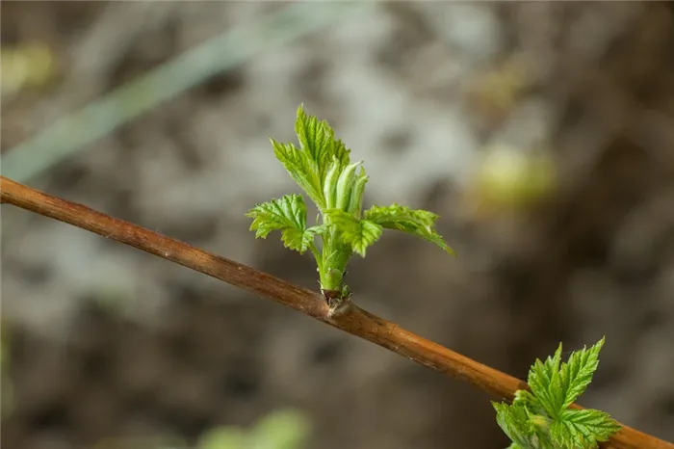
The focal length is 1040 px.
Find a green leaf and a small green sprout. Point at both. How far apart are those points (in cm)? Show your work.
Green leaf: at (408, 223), depth: about 22.4 cm
Small green sprout: at (332, 207), depth: about 23.0 cm
Gap in the image plane: about 1.7 cm
Depth gap = 23.0 - 22.4 = 0.6 cm
Straight-line distance = sqrt(gap in the image plane^2 + depth gap^2) = sqrt(1.7^2 + 0.6^2) = 1.8 cm
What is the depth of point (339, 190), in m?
0.23
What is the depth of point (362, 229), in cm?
22.2
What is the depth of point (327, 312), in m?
0.23
